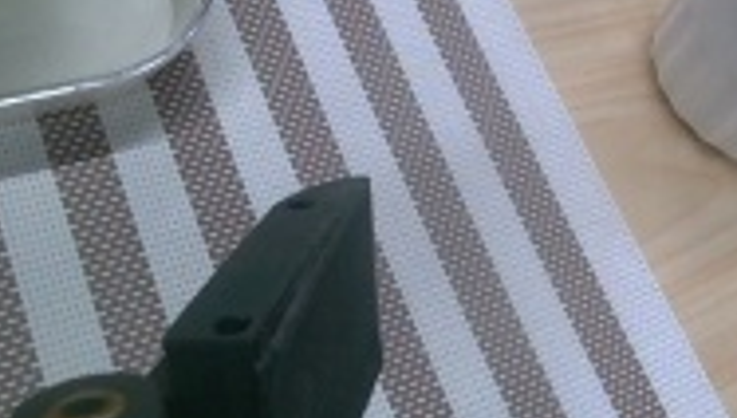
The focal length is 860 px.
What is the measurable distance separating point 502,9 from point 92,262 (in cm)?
11.8

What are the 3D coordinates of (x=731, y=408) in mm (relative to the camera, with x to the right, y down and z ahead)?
(84, 47, 187)

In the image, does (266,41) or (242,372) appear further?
(266,41)

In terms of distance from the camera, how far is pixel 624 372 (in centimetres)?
18.7

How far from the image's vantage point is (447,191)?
0.199 m

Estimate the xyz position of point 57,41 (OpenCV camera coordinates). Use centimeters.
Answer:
(-6.4, -3.6, 19.6)

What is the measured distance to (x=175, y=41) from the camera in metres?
0.183

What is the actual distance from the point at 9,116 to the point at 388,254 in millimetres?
79

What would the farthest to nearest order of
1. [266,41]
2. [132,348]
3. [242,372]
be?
[266,41] > [132,348] > [242,372]

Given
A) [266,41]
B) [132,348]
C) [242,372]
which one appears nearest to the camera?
[242,372]

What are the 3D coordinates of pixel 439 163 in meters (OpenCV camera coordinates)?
(0.017, -0.011, 0.202)

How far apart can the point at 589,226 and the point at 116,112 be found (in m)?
0.109

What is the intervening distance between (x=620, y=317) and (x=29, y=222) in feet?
0.411

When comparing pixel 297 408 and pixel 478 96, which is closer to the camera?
pixel 297 408

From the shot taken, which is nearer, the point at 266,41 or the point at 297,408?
the point at 297,408

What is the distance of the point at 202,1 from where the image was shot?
0.613 ft

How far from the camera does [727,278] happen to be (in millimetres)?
202

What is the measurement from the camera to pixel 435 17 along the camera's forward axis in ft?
0.723

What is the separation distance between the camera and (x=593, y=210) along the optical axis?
0.203m

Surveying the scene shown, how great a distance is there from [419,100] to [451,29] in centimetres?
2.4

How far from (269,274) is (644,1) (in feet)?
0.633

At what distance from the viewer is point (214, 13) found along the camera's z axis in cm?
20.9

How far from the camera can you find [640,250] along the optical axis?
20.1 centimetres
